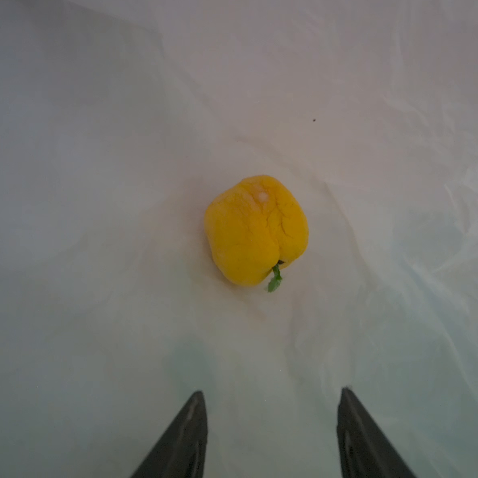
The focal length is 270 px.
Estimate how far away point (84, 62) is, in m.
0.20
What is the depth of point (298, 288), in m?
0.22
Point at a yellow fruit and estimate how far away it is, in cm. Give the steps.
Position in the image: (256, 231)
Edge pixels: (212, 256), (297, 202)
Size in the image = sqrt((297 - 212)^2 + (256 - 202)^2) = 101 px
True size: about 6.4 cm
Depth = focal length * true size / size in the image = 270 * 6.4 / 101 = 17.1 cm
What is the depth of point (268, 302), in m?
0.20
